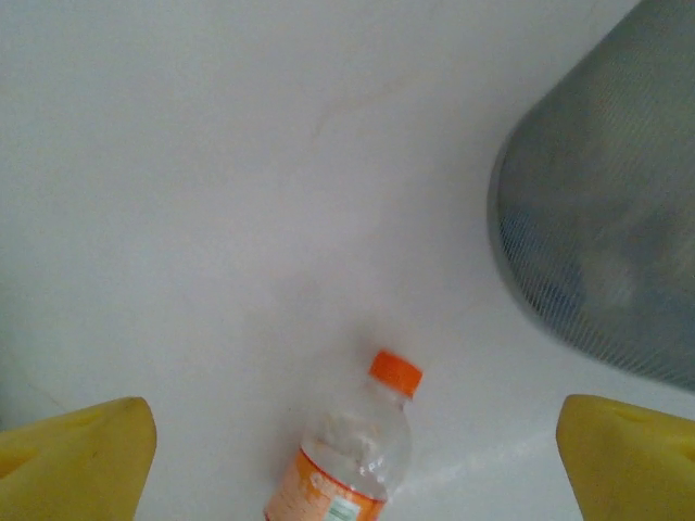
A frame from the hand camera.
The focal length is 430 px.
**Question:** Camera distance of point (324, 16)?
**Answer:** The depth is 29.5 cm.

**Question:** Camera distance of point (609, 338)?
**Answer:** The depth is 22.7 cm.

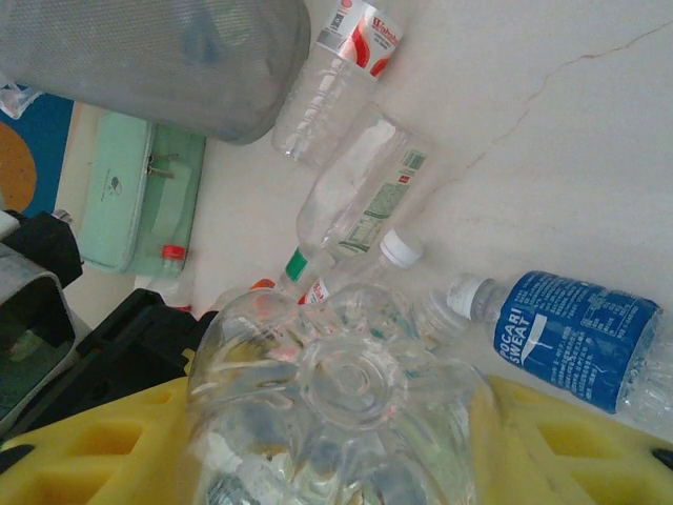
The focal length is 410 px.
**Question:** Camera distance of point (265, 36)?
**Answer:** The depth is 43.7 cm.

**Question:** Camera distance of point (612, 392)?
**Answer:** The depth is 20.9 cm.

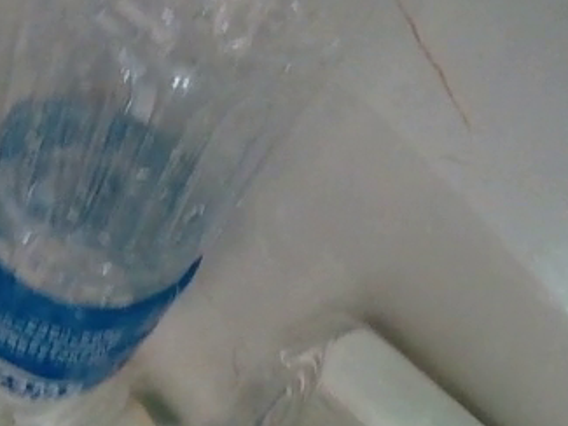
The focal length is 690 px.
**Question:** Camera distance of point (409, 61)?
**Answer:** The depth is 14.9 cm.

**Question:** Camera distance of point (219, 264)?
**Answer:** The depth is 21.8 cm.

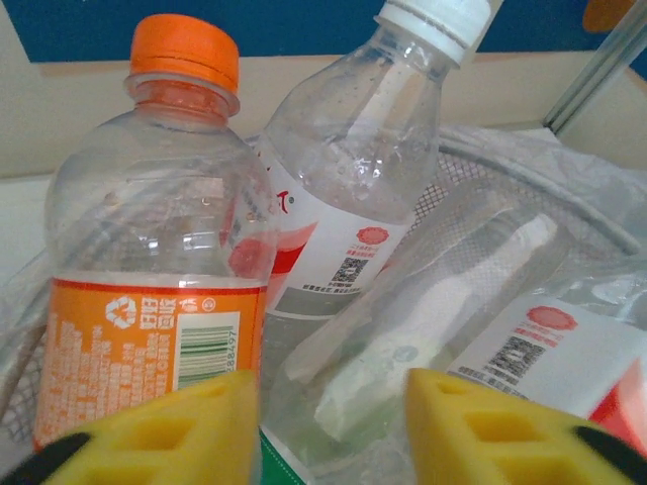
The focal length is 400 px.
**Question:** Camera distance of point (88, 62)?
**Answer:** The depth is 39.5 cm.

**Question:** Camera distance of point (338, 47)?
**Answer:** The depth is 48.1 cm.

